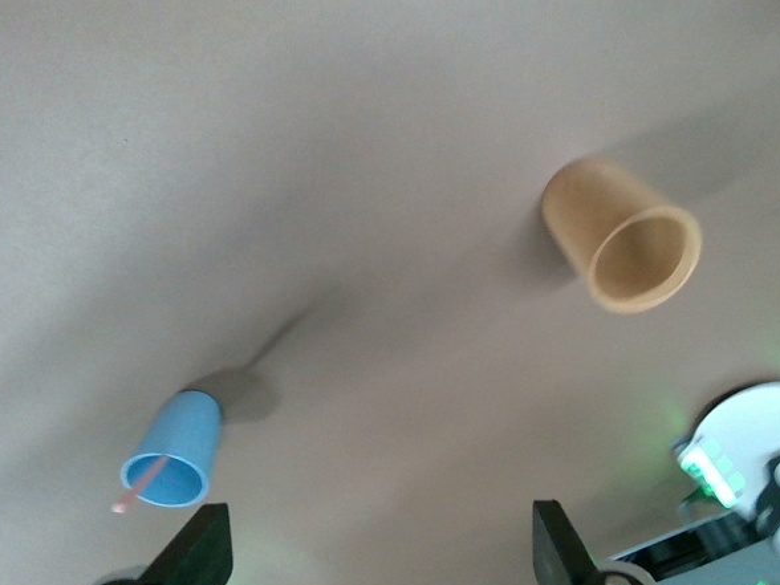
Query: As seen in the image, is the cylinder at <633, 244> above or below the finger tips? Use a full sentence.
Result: The cylinder at <633, 244> appears above the finger tips in the image.
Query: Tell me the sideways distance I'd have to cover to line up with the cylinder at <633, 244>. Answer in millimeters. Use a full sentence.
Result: The lateral move that lines the hand up with the cylinder at <633, 244> is 195 millimeters right.
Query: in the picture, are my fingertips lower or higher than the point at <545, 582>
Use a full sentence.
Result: The fingertips are higher in the picture.
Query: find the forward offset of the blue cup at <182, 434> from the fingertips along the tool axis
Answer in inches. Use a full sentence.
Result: Moving straight along its axis, the tool tip reaches the level of the blue cup at <182, 434> after 13.0 inches.
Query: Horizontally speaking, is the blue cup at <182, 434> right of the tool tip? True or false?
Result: false
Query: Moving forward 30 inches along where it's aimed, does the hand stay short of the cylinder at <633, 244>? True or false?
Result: false
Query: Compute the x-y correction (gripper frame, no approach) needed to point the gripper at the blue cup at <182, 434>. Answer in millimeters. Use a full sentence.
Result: In gripper coordinates, pointing the fingers straight at the blue cup at <182, 434> calls for a shift of 216 millimeters left and 90 millimeters down.
